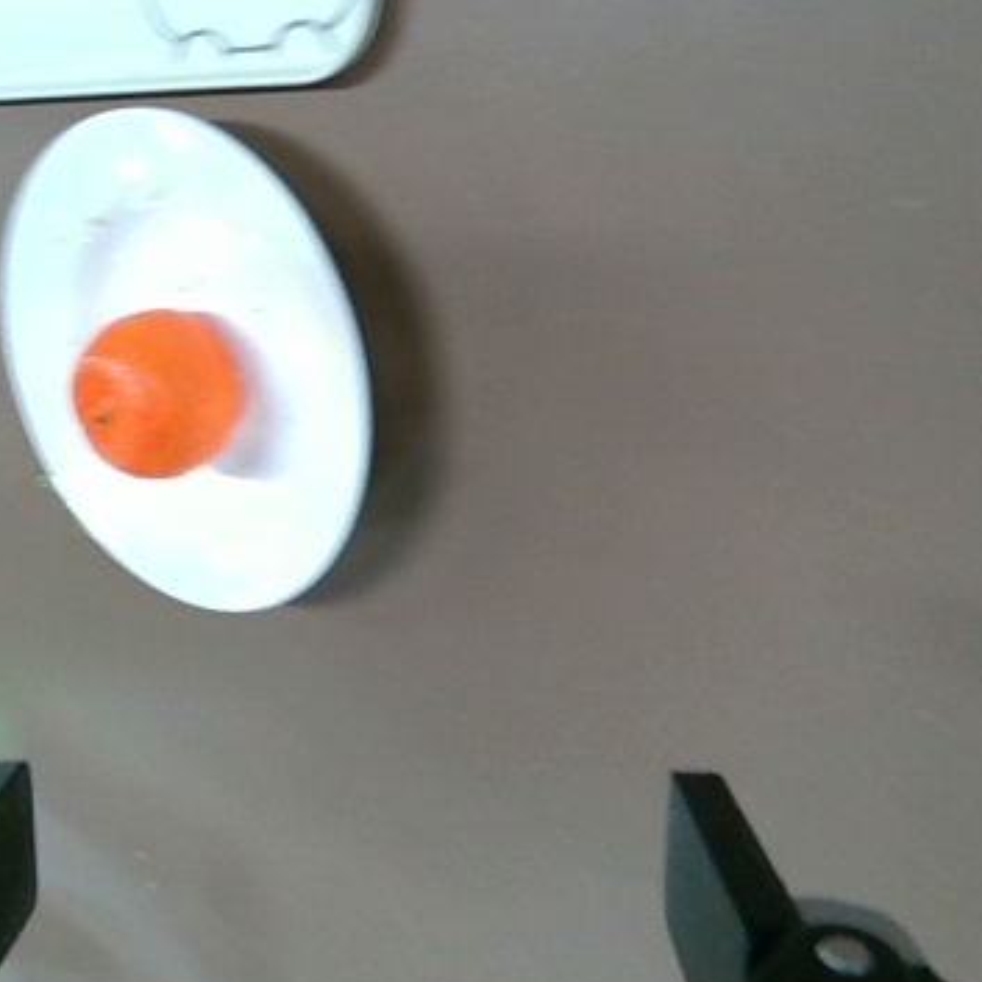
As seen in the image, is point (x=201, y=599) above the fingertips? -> Yep.
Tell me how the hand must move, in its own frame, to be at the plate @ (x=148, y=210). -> Left: 0.11 m, up: 0.11 m, forward: 0.34 m.
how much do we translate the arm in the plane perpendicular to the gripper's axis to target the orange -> Left: 0.10 m, up: 0.03 m.
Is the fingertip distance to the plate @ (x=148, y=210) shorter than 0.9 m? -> Yep.
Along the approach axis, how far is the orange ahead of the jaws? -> 0.29 m.
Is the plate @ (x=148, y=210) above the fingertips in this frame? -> Yep.
